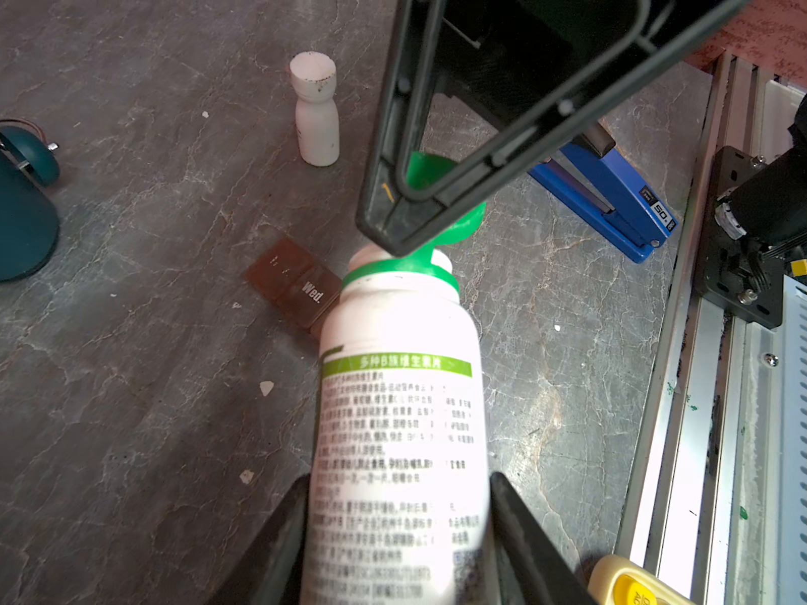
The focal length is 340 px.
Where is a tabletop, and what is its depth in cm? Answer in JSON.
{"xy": [101, 418], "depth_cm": 20.1}
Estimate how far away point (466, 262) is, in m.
0.28
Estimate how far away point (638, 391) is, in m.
0.25
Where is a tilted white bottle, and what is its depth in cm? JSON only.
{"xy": [398, 418], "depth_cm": 7.8}
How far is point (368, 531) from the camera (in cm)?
6.9
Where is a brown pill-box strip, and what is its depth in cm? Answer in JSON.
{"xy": [293, 282], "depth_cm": 22.7}
